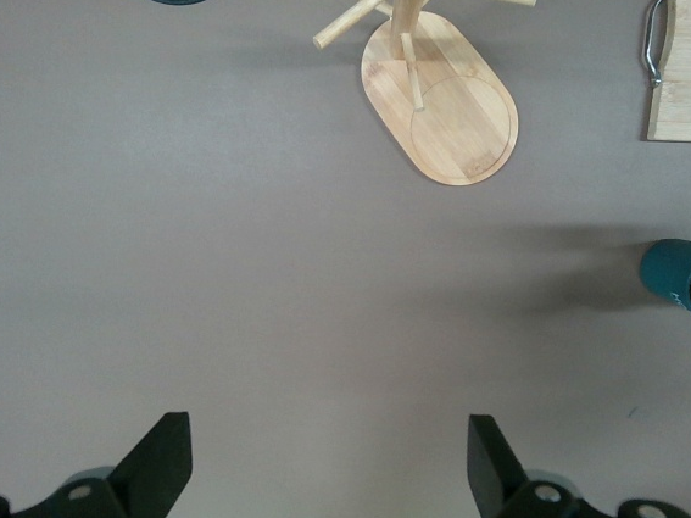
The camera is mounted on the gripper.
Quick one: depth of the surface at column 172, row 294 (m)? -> About 0.633 metres.
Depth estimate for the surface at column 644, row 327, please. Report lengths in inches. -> About 23.8 inches.
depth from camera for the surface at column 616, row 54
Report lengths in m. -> About 0.548 metres.
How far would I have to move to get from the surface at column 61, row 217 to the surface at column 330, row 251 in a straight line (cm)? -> About 35.5 centimetres.
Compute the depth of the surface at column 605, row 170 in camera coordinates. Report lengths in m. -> About 0.572 metres.
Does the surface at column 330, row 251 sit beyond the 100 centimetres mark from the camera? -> No.
